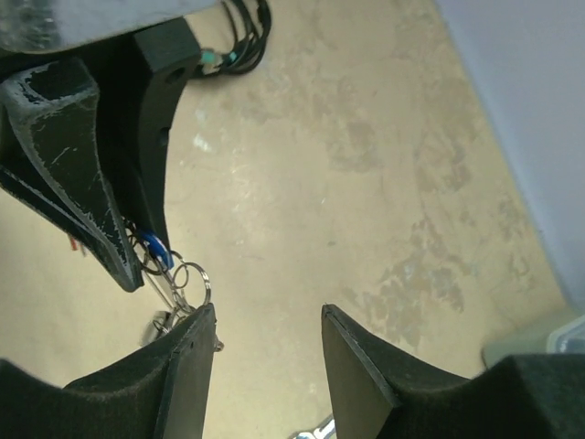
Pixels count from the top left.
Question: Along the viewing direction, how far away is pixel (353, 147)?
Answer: 53.1 cm.

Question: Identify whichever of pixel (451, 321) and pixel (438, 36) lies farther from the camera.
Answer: Pixel (438, 36).

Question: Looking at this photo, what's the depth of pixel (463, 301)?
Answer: 52.0 cm.

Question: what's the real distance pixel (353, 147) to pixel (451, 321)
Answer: 25.4 cm.

